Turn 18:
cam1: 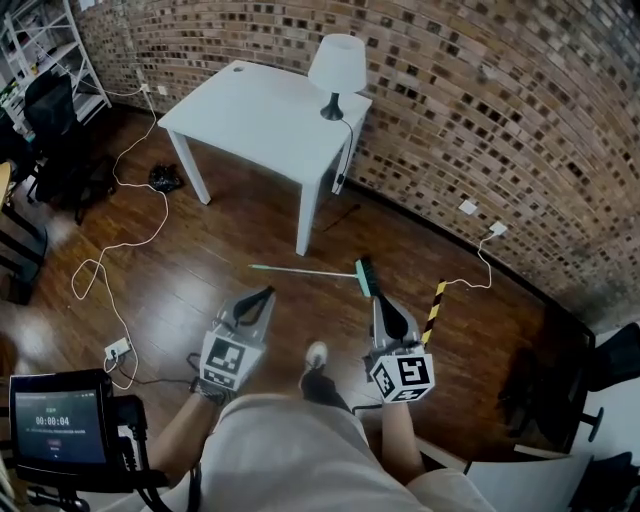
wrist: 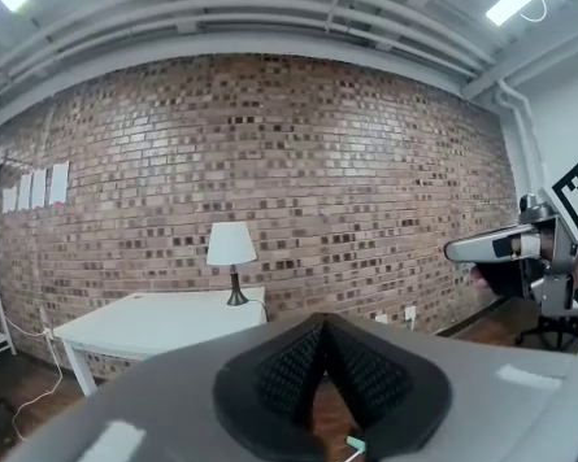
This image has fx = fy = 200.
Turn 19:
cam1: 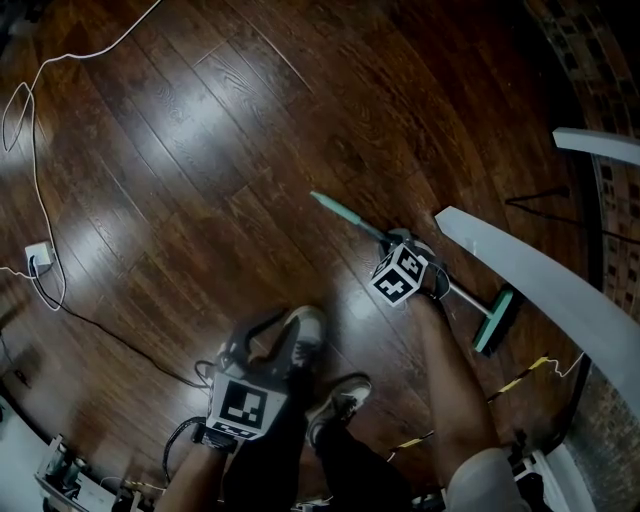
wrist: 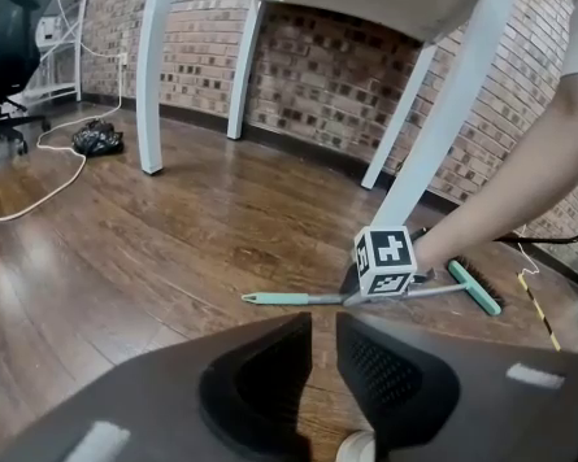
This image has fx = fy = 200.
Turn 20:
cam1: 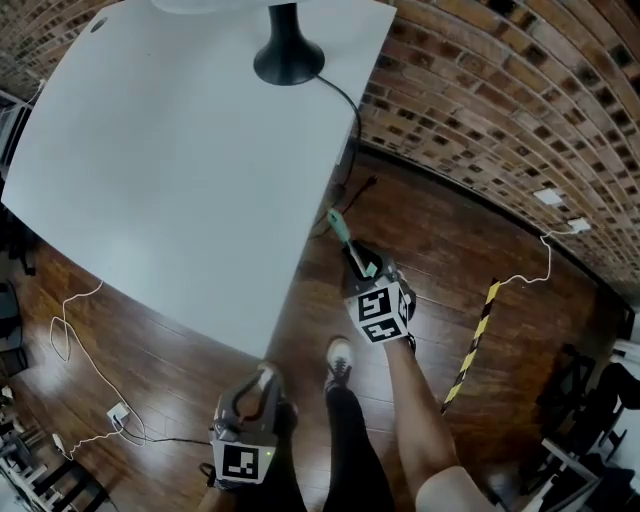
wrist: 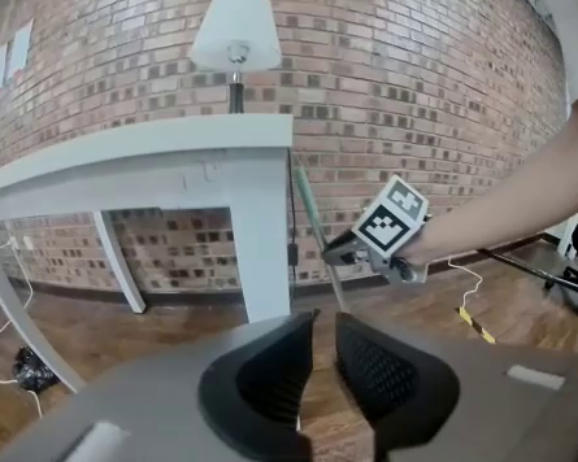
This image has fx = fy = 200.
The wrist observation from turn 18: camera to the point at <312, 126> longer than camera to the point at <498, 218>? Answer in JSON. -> {"answer": false}
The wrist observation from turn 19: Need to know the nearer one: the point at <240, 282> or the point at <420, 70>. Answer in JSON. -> {"answer": "point at <240, 282>"}
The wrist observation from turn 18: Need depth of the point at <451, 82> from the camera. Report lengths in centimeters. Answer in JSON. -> {"answer_cm": 134.4}
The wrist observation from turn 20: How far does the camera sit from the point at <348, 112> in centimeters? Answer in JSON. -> {"answer_cm": 68.2}
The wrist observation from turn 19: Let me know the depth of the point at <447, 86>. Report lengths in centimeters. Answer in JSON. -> {"answer_cm": 21.4}
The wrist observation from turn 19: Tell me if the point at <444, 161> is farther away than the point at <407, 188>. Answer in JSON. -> {"answer": true}
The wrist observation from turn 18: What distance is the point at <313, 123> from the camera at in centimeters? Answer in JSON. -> {"answer_cm": 117.7}
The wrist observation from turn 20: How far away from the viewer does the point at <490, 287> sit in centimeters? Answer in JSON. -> {"answer_cm": 82.5}
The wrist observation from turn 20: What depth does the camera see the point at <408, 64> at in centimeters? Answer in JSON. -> {"answer_cm": 62.0}
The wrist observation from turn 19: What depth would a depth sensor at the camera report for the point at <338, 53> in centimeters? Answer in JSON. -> {"answer_cm": 63.3}
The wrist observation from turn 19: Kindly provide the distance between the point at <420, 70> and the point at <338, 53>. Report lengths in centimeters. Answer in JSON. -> {"answer_cm": 35.5}
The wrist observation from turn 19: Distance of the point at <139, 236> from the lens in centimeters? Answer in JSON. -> {"answer_cm": 41.0}
